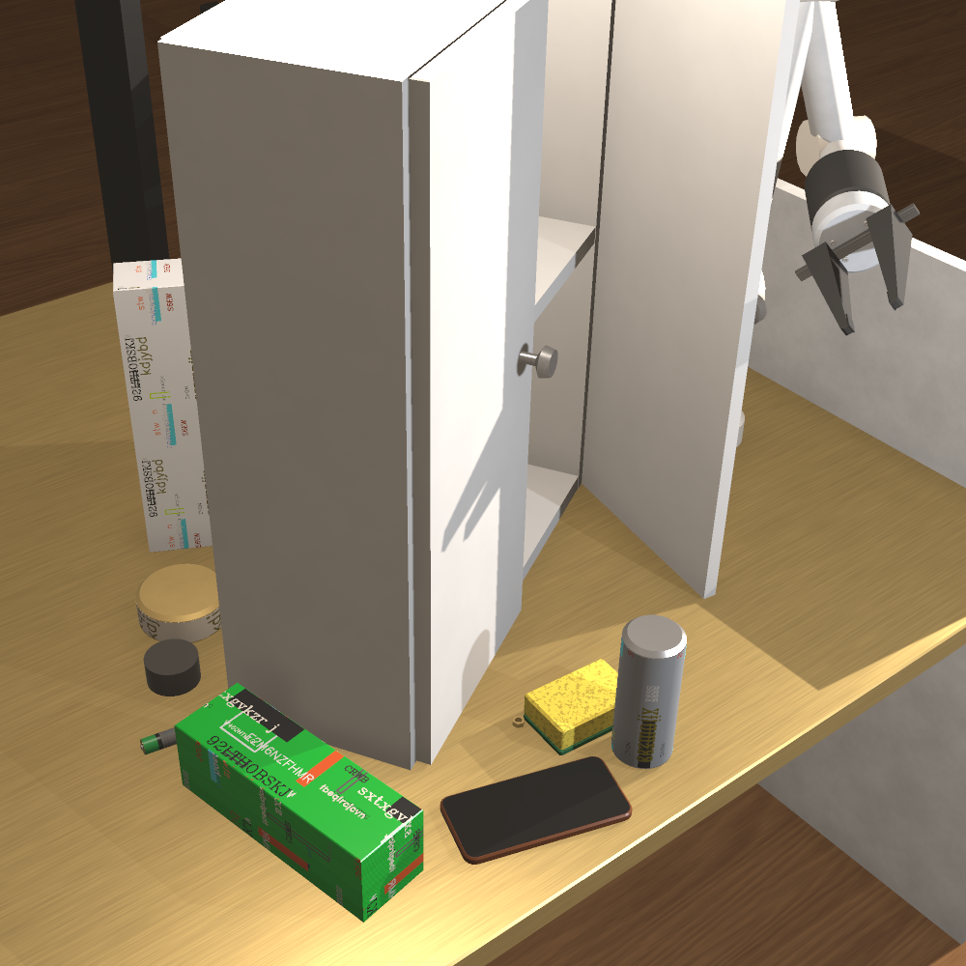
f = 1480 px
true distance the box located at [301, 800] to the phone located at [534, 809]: 0.20 metres
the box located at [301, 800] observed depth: 1.13 metres
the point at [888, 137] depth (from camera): 4.06 metres
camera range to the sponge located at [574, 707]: 1.28 metres
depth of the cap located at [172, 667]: 1.32 metres
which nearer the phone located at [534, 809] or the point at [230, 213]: the point at [230, 213]
